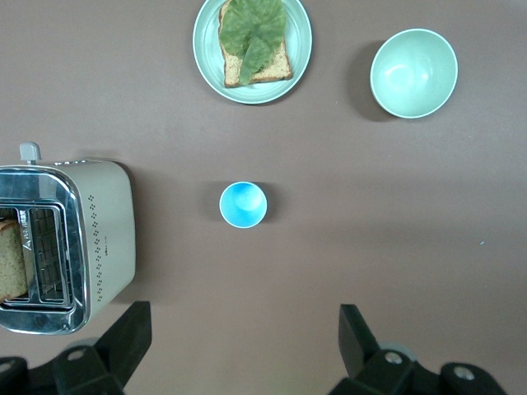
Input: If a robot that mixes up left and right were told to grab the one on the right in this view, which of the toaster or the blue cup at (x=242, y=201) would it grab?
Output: the toaster
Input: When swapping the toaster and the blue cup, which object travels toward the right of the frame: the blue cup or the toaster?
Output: the toaster
